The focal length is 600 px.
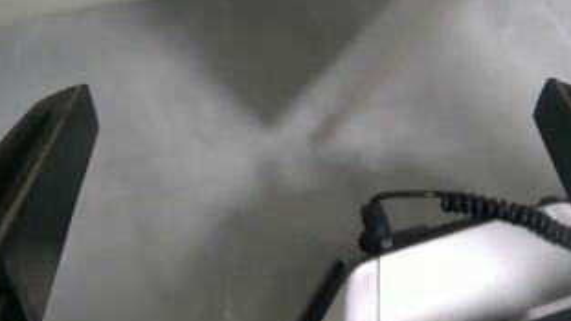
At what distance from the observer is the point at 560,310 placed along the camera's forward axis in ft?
1.853

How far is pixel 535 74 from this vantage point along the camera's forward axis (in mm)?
849

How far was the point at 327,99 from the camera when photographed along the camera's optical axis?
800mm

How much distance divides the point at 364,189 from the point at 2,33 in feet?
1.664

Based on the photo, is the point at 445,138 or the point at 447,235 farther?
the point at 445,138

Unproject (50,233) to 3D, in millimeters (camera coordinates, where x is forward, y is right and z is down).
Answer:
(157, -62, 19)

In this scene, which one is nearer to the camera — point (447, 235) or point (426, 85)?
point (447, 235)

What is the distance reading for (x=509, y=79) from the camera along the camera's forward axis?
84.2 centimetres

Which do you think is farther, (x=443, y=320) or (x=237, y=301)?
(x=237, y=301)

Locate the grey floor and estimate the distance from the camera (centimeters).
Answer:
(149, 158), 75.7 centimeters

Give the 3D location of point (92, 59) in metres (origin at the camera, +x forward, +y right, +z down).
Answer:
(0.762, -0.250, -0.131)

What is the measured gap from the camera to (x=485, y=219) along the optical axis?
56.3cm

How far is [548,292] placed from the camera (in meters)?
0.569

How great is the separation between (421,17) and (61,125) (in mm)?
734

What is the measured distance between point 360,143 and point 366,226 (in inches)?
8.90

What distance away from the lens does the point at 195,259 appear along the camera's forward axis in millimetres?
745

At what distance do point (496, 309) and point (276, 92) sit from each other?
1.258 ft

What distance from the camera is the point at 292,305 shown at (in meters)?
0.752
